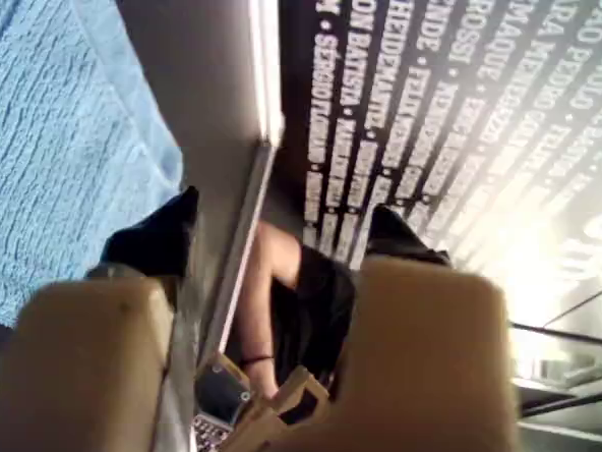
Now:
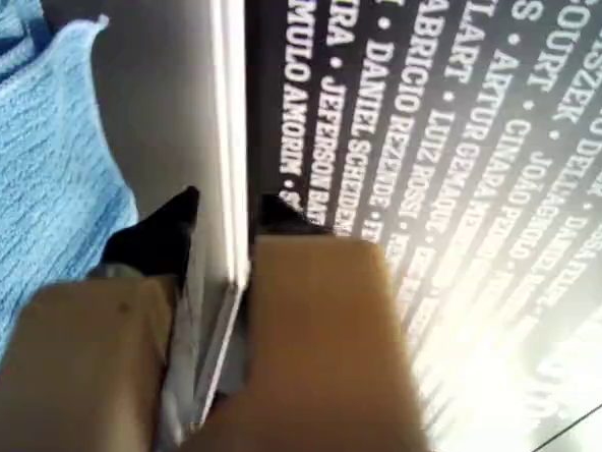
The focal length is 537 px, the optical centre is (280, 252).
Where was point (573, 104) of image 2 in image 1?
out of view
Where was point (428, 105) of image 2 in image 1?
out of view
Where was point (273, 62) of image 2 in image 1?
out of view
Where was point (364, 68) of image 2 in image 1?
out of view
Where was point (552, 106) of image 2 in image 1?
out of view
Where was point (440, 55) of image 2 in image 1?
out of view
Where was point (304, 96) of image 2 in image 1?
out of view
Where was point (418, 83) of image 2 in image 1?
out of view
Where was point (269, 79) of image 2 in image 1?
out of view
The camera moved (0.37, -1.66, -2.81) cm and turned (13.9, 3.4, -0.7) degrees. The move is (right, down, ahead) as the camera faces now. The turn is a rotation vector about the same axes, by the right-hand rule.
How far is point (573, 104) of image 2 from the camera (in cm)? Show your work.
Same point in image 1: out of view, so can't triangulate
Estimated depth: about 56.9 cm
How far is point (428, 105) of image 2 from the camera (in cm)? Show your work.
Same point in image 1: out of view, so can't triangulate
Estimated depth: about 60.5 cm
